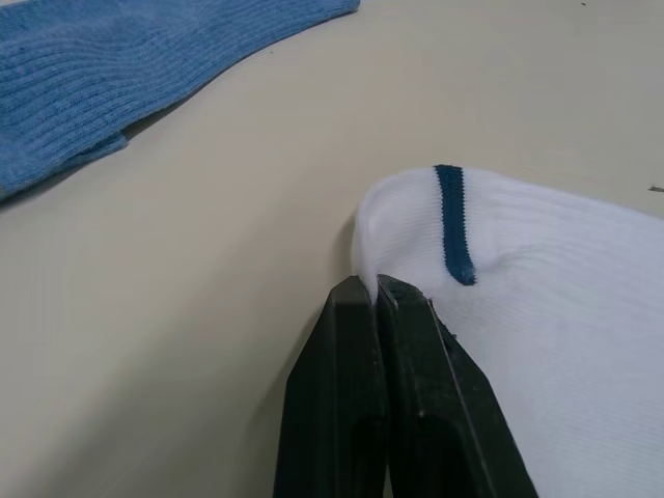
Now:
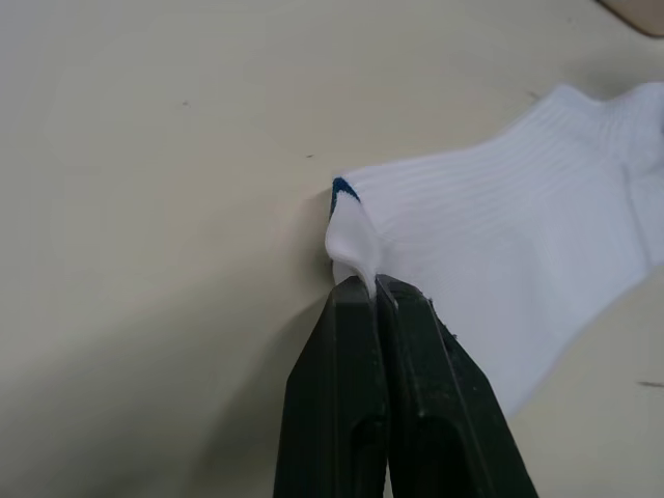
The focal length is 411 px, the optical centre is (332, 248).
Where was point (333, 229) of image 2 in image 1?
moved
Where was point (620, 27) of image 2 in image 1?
out of view
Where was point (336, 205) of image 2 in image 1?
moved
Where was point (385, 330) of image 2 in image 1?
on the gripper
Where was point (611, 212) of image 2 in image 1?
out of view
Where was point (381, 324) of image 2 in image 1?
on the gripper
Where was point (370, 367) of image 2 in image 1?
on the gripper
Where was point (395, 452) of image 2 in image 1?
on the gripper
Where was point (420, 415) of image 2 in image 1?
on the gripper
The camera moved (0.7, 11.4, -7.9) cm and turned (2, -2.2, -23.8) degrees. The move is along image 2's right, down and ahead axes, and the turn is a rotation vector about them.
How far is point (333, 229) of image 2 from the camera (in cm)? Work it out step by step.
In image 1: it moved, so can't triangulate
Depth ≈ 10.4 cm
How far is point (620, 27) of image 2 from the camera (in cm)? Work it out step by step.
In image 1: out of view, so can't triangulate
Depth ≈ 32.6 cm
